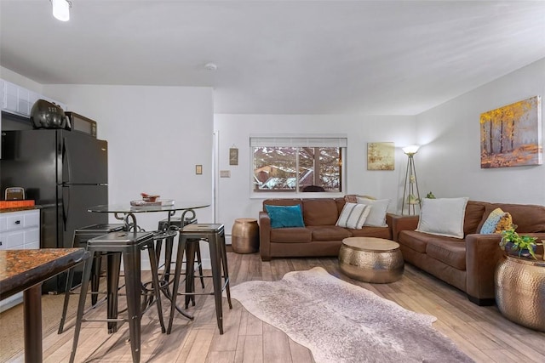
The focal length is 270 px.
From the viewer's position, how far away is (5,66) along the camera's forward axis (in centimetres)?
287

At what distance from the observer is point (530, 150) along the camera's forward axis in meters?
2.85

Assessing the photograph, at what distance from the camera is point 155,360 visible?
5.61 feet

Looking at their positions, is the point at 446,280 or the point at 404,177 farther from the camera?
the point at 404,177

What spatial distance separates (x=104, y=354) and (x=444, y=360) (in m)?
2.18

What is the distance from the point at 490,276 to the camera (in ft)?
7.82

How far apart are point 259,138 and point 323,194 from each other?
1.62 meters

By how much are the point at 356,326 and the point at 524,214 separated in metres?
2.16

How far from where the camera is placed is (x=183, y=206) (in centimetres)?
229

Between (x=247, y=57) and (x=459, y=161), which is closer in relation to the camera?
(x=247, y=57)

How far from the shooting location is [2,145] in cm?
264

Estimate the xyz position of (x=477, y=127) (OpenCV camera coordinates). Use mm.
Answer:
(2763, -735, 3605)

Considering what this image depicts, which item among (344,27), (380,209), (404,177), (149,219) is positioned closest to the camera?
(344,27)

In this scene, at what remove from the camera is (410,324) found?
6.81 ft

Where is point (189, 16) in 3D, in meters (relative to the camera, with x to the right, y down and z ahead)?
(-0.64, -1.27, 2.05)

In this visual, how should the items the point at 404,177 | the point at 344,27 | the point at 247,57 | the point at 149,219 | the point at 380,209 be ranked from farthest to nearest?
1. the point at 404,177
2. the point at 380,209
3. the point at 149,219
4. the point at 247,57
5. the point at 344,27

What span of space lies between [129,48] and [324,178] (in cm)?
376

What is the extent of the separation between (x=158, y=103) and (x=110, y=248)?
95.7 inches

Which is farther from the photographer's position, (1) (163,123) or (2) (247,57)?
(1) (163,123)

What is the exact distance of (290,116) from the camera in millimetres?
5016

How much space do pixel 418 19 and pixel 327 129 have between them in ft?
9.83

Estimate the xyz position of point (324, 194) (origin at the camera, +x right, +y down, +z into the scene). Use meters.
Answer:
(1.01, 0.25, 5.13)

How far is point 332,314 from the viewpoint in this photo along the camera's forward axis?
2.21 metres
